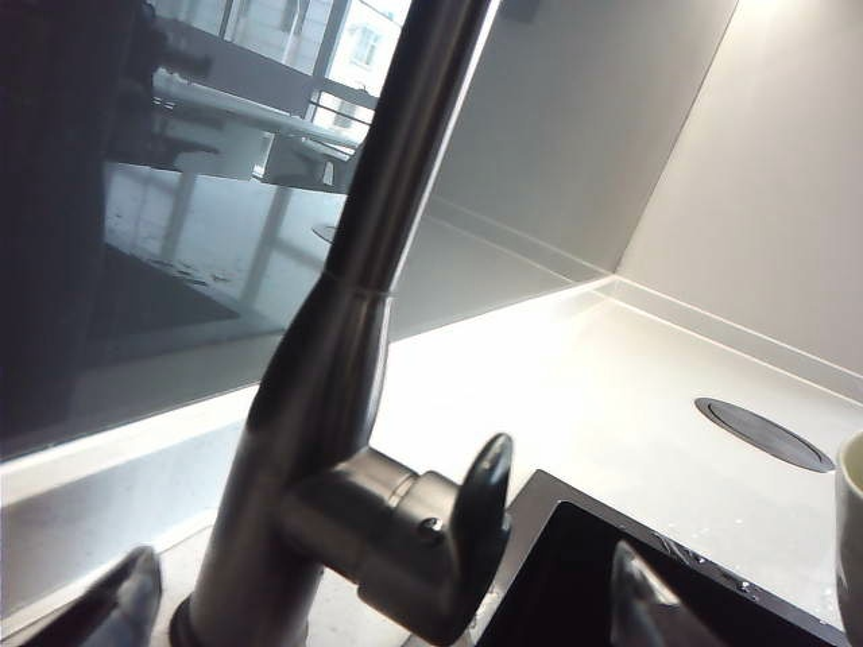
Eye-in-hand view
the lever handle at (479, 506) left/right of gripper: right
